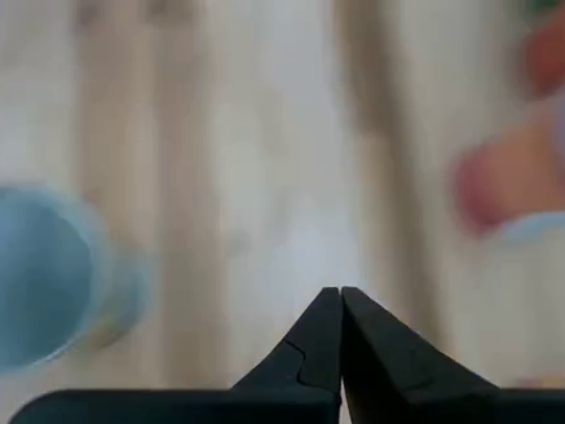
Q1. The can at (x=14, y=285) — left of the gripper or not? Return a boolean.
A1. true

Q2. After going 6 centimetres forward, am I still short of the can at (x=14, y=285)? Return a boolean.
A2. false

